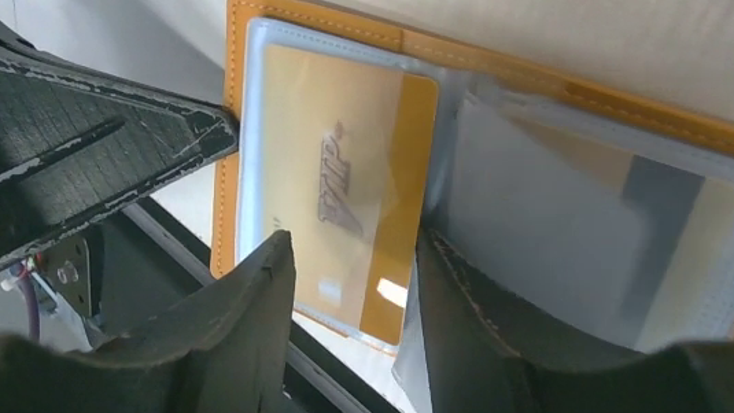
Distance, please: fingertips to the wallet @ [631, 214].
0.069 metres

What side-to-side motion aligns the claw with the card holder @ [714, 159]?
right by 0.074 metres

